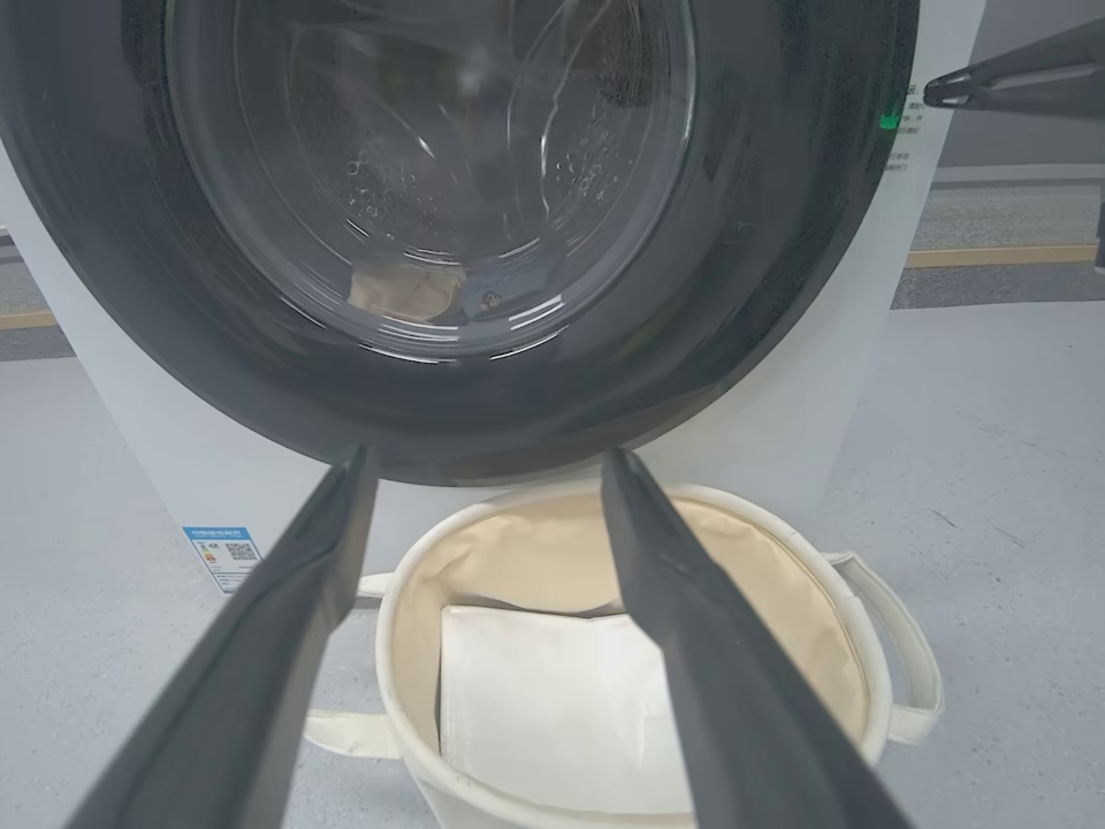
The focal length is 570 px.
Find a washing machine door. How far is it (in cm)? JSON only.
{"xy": [787, 232], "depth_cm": 31.0}
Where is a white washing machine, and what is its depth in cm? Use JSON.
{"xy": [155, 462], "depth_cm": 50.5}
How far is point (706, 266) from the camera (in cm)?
33.6
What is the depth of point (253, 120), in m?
0.375
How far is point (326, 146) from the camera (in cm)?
39.9
